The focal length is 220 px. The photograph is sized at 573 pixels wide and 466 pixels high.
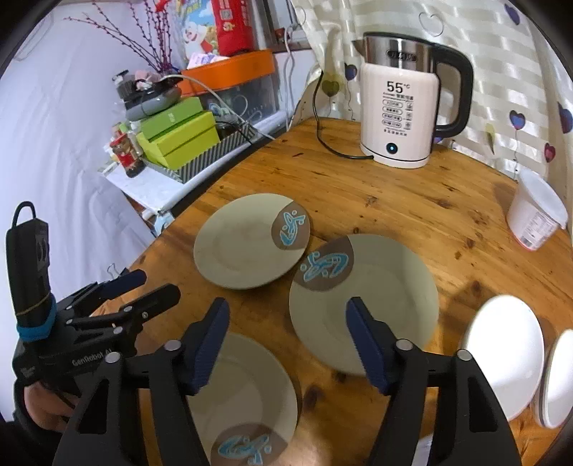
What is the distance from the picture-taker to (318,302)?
0.680ft

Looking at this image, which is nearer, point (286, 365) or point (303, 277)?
point (286, 365)

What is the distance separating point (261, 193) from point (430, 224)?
245 mm

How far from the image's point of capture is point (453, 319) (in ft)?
0.567

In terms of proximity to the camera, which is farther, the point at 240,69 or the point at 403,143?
the point at 240,69

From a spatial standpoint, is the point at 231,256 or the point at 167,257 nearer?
the point at 231,256

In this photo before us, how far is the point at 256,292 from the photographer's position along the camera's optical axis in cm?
23.9

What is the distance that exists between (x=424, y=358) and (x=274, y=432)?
0.153 m

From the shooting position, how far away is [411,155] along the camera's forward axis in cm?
31.4

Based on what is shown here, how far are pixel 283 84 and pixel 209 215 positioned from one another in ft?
1.638

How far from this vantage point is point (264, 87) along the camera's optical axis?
52.1 centimetres

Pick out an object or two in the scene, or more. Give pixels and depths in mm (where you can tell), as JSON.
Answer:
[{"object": "white plastic tub", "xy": [537, 214]}, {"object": "white electric kettle", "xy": [400, 107], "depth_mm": 256}, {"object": "round wooden table", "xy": [411, 214], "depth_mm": 268}]

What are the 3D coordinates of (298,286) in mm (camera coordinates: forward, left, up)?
(214, -12, -42)

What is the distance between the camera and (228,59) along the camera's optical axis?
1.221 feet

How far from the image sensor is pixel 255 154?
0.437 m

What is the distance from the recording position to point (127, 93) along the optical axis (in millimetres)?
348

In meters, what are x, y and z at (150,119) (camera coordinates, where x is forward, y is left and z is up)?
(0.372, 0.307, 0.282)

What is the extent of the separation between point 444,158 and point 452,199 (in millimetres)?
138
